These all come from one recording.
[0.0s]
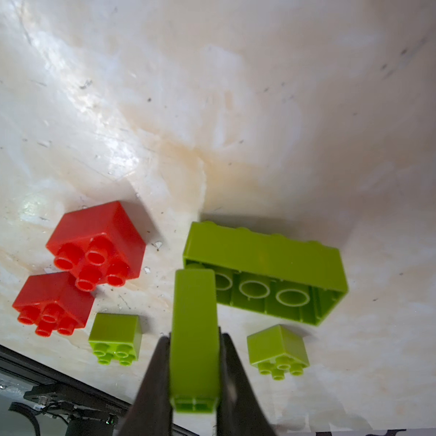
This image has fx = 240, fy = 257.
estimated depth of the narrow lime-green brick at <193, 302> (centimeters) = 8.6
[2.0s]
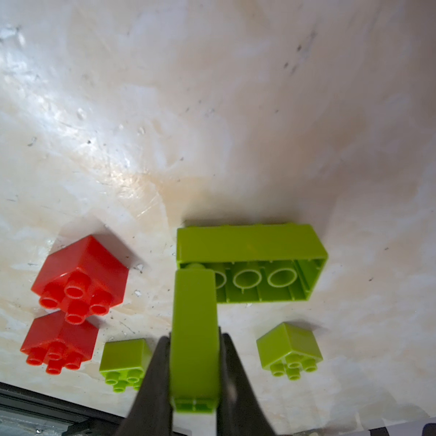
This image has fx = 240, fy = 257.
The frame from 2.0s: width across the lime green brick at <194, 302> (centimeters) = 1.5
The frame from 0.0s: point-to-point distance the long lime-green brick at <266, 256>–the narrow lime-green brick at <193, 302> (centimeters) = 3.7
